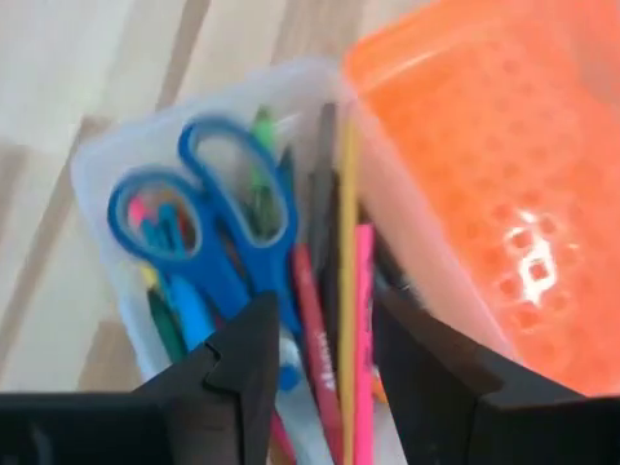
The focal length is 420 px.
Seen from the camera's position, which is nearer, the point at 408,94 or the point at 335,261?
the point at 335,261

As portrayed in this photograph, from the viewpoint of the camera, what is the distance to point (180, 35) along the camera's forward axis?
232 millimetres

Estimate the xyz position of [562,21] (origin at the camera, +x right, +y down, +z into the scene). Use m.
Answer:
(0.154, -0.129, 0.264)

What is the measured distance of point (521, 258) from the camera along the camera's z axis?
0.217 metres

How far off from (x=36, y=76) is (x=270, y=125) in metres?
0.128

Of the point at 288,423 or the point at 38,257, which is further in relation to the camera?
the point at 38,257

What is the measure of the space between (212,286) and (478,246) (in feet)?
0.438

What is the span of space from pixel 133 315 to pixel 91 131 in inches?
3.90

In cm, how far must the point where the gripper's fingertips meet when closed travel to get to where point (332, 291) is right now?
7.8

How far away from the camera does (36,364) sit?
0.177m

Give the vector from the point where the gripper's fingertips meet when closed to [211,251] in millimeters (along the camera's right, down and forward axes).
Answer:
(-47, -11, 69)

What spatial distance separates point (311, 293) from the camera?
182mm

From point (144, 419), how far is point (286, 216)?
6.14 inches

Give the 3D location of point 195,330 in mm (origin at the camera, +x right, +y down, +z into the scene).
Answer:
(-48, 41, 173)

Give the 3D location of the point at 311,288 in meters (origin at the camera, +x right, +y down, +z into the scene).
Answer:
(0.001, 0.025, 0.184)

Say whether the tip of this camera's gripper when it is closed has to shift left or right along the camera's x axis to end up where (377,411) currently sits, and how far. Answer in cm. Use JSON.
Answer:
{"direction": "right", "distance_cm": 2.6}

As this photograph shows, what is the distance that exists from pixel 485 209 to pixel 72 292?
0.679 feet

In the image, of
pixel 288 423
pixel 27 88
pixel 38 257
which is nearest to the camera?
pixel 288 423

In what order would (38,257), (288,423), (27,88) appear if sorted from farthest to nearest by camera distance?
(27,88) → (38,257) → (288,423)

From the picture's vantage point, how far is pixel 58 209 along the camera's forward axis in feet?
0.645

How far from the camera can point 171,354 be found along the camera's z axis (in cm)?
18.0

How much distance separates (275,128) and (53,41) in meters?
0.132

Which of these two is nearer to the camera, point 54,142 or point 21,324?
point 21,324

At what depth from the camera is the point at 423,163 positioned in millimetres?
226

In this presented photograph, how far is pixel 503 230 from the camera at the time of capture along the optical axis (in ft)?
0.723

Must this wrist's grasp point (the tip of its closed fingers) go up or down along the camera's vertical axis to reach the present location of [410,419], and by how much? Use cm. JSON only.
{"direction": "down", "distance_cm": 1.7}

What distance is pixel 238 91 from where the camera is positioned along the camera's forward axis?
223mm
